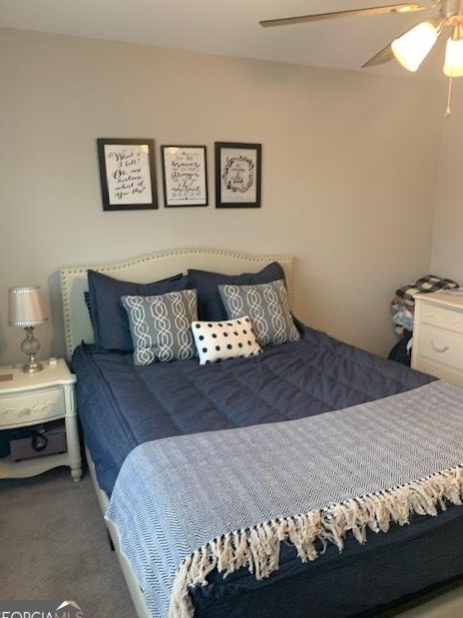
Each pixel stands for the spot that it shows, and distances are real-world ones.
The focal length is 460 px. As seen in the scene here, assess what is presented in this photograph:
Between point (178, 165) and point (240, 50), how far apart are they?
0.77 m

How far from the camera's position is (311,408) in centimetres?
182

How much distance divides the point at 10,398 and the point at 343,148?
2.68 m

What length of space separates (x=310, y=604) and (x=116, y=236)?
220 centimetres

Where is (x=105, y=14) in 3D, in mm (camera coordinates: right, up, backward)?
(-613, 1430, -2243)

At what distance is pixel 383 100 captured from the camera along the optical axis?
3.33 m

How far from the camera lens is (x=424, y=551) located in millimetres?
1274

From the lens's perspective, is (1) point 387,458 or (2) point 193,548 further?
(1) point 387,458

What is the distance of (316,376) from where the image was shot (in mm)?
2162

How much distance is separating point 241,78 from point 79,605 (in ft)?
9.48

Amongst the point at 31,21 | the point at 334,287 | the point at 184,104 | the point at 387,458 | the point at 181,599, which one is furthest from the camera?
the point at 334,287

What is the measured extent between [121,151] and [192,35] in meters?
0.73

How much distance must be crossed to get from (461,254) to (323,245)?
1106mm

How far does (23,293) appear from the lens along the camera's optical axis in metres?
2.33

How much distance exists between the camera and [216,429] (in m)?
1.65

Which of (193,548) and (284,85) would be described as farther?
(284,85)

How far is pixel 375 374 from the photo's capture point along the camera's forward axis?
7.06 feet

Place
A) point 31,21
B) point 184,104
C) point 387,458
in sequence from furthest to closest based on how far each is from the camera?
point 184,104 > point 31,21 > point 387,458

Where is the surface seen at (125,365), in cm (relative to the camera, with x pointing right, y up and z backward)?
(-54, -29, -235)

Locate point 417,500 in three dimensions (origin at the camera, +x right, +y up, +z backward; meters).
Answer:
(0.51, -0.53, -1.27)

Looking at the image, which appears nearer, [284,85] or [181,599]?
[181,599]

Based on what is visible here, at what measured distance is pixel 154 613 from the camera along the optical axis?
1.16 metres

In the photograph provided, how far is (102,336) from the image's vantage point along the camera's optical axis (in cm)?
252
